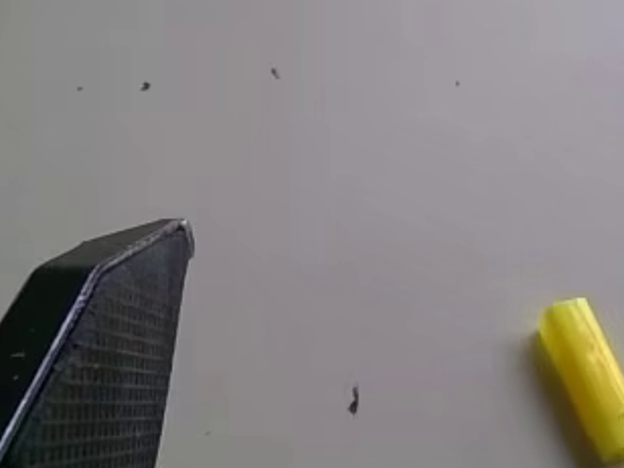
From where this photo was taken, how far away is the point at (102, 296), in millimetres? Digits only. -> 76
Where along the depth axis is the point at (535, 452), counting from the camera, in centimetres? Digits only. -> 17.2
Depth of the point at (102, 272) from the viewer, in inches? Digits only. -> 3.0
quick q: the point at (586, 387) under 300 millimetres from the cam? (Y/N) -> Y
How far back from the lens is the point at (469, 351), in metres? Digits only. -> 0.185
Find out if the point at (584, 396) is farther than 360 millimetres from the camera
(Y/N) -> N
